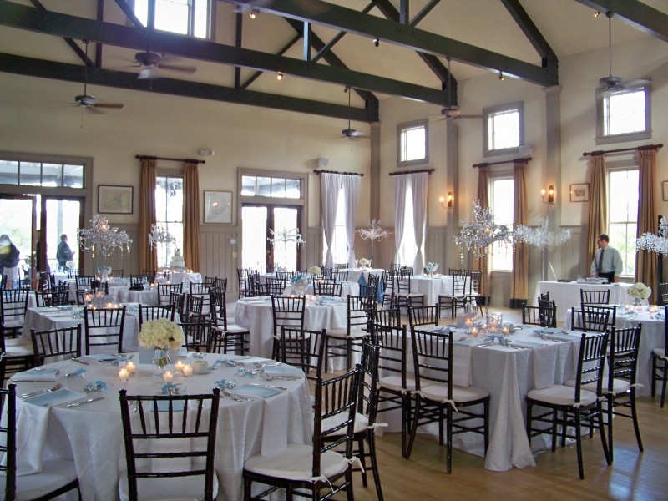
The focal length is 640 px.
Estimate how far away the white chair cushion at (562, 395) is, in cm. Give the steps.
Edges: (529, 391), (597, 400)
True size ≈ 46.7 cm
Apparent size = sqrt((597 - 529)^2 + (400 - 391)^2) = 69 px
Distance from the camera = focal length * true size / apparent size = 640 * 46.7 / 69 = 433.2 cm
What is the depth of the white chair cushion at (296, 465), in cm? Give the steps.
Edges: (246, 461), (348, 466)
True size ≈ 48.4 cm
Apparent size = sqrt((348 - 246)^2 + (466 - 461)^2) = 102 px
Distance from the camera = focal length * true size / apparent size = 640 * 48.4 / 102 = 303.7 cm
